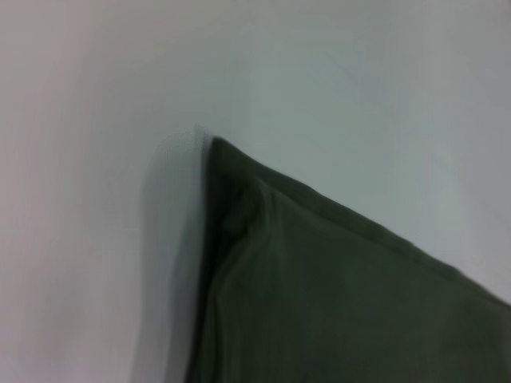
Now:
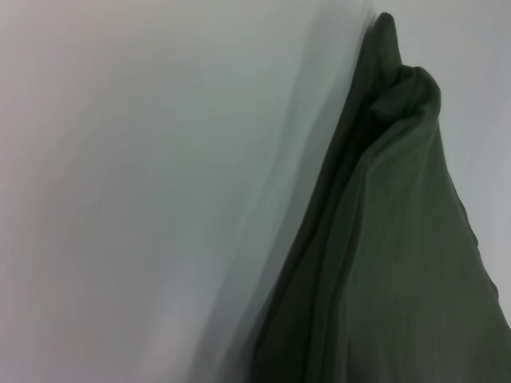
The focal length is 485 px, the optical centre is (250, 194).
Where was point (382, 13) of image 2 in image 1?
[214, 137]
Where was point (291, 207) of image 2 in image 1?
[174, 343]
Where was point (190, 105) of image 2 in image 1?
[37, 331]
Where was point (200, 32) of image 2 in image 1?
[27, 271]
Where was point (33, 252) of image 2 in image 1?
out of view
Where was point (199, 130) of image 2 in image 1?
[53, 343]
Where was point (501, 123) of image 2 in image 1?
[407, 120]
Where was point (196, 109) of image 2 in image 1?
[45, 329]
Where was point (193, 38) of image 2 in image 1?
[21, 280]
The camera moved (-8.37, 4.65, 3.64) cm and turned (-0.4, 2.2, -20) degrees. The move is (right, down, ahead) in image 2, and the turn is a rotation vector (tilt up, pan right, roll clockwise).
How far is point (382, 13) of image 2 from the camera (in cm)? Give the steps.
Same point in image 1: (214, 137)
Lens distortion: small
With the camera's turn undone = (214, 137) rotated by (0.4, -2.2, 20) degrees = (218, 121)
Shift in x = 218 - 382 = -164 px
Pixels from centre = 218 - 250 = -32 px
Depth = (focal length · move right - pixels from centre · move ahead) / shift = (485 · (-8.37) - (-32) · 3.64) / (-164) = (-4059.45 - (-116.48)) / (-164) = -3942.97 / (-164) = 24.0 cm
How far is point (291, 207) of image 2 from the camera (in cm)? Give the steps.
Same point in image 1: (174, 343)
Lens distortion: small
With the camera's turn undone = (174, 343) rotated by (0.4, -2.2, 20) degrees = (109, 302)
Shift in x = 109 - 291 = -182 px
Pixels from centre = 109 - 250 = -141 px
Depth = (focal length · move right - pixels from centre · move ahead) / shift = (485 · (-8.37) - (-141) · 3.64) / (-182) = (-4059.45 - (-513.24)) / (-182) = -3546.21 / (-182) = 19.5 cm
